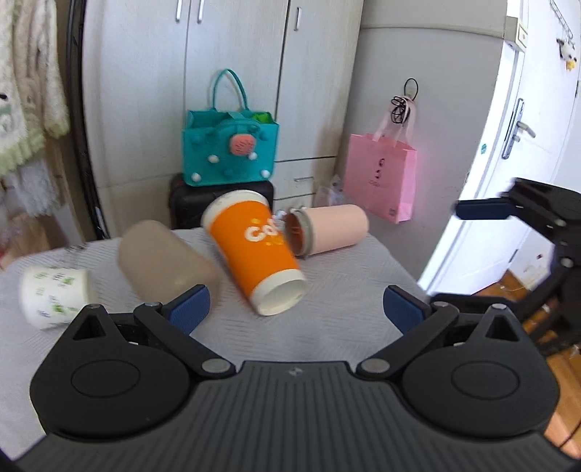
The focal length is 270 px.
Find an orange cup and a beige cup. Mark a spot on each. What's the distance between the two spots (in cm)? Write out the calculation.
Orange cup: pixel (259, 257), depth ≈ 26.5 cm
Beige cup: pixel (325, 228), depth ≈ 34.6 cm
Offset in the image plane ≈ 8.0 cm
Depth offset = 34.6 - 26.5 = 8.1 cm
Distance = sqrt(offset in the image plane^2 + depth offset^2) = sqrt(8.0^2 + 8.1^2) = 11.4 cm
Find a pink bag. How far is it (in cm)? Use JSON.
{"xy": [380, 173], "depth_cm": 92.5}
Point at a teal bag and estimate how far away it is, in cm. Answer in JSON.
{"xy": [224, 146], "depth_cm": 74.6}
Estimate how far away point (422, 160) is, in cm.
81.7
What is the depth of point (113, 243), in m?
0.320
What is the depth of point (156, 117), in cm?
76.3
